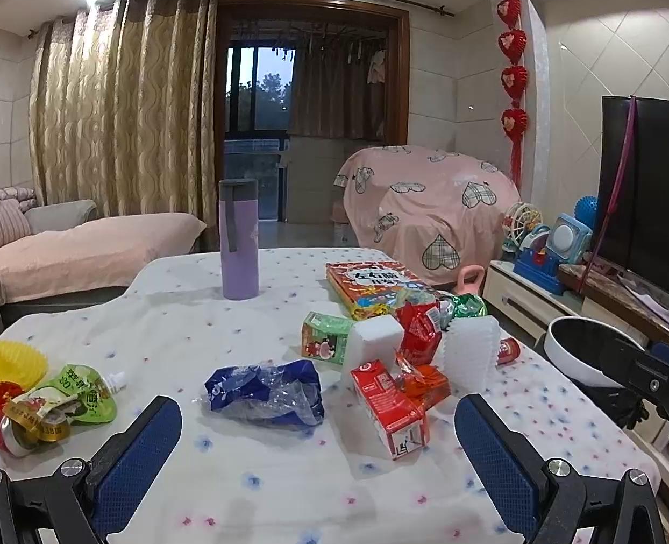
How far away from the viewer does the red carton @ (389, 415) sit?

25.1 cm

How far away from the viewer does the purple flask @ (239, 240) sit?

50.6 cm

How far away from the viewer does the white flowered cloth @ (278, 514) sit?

19.0 cm

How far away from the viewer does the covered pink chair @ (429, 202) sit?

179.7 cm

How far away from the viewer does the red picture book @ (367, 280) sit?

58.7 cm

